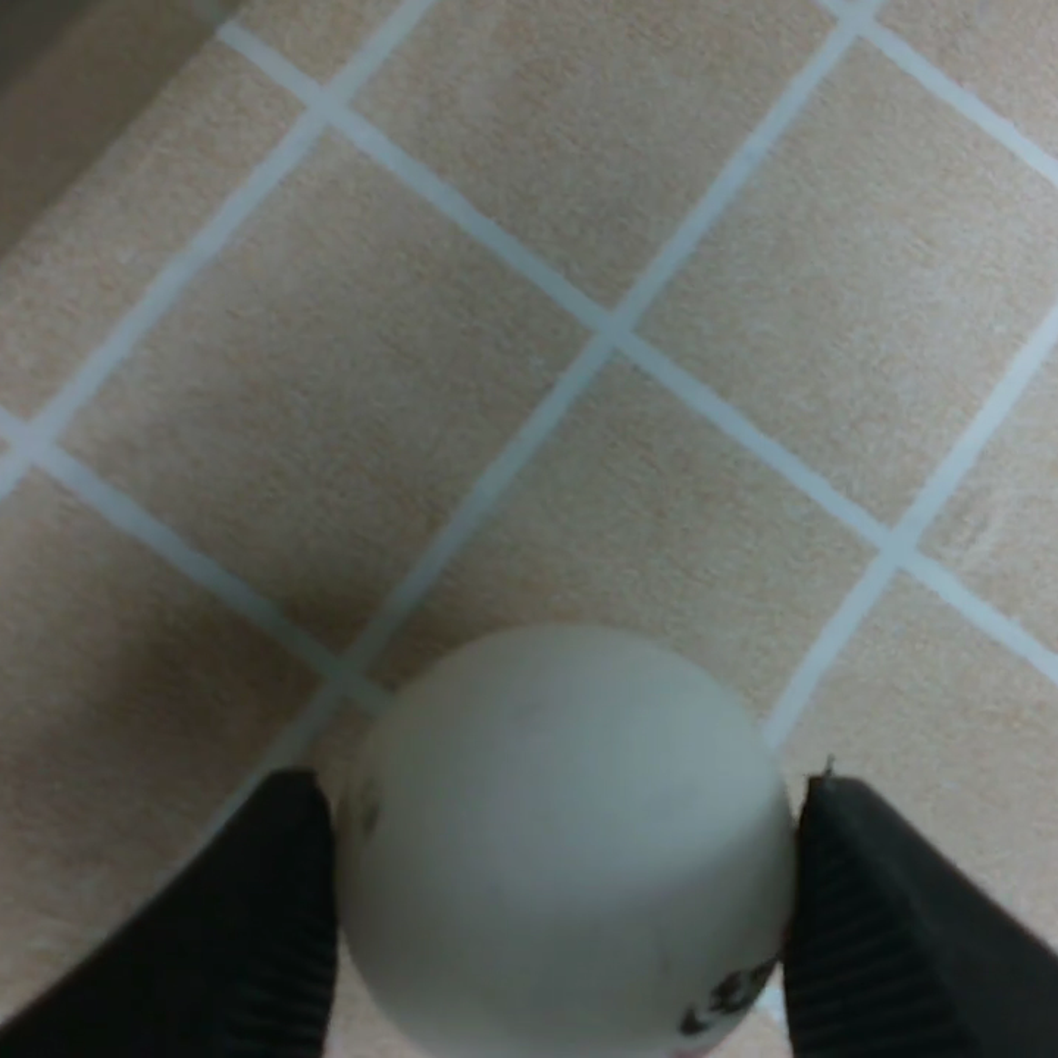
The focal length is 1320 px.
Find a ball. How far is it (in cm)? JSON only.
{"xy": [566, 879], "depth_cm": 10.0}
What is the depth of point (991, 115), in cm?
15.7
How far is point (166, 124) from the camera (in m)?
0.142
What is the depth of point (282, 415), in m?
0.138
